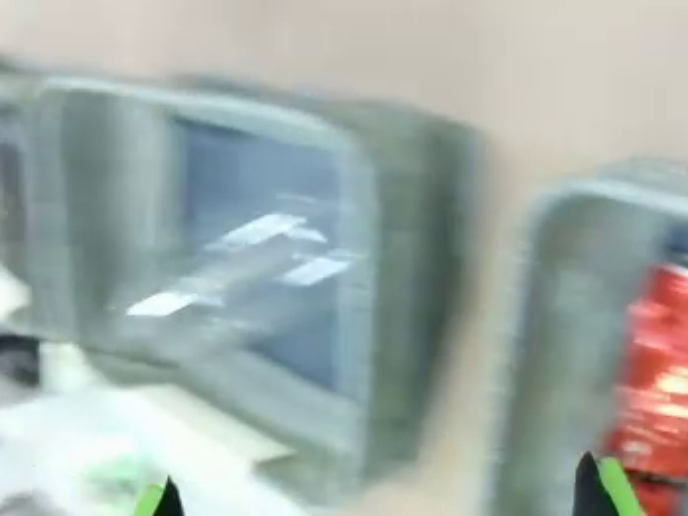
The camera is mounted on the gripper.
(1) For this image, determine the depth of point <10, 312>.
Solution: 24.4 in or so.
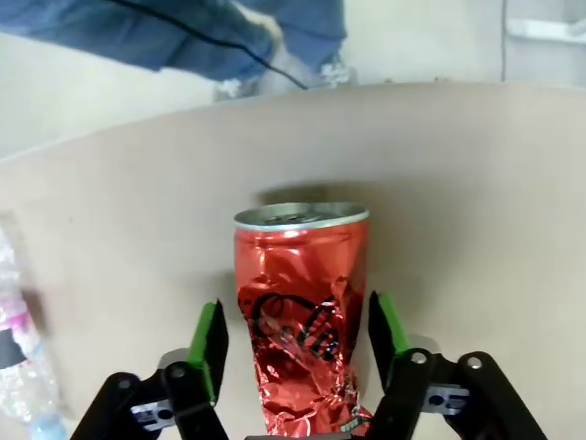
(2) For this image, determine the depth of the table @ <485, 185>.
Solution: 5.8 in or so.
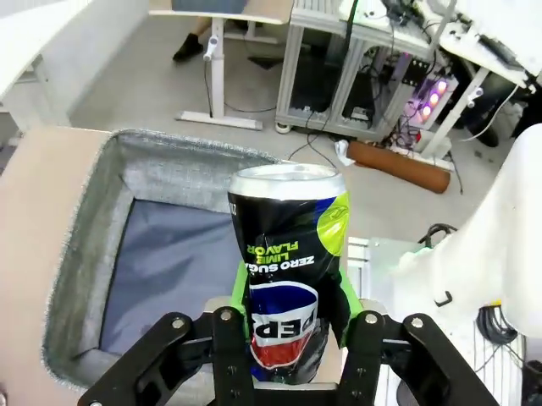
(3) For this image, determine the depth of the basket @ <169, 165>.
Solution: 14.5 in or so.
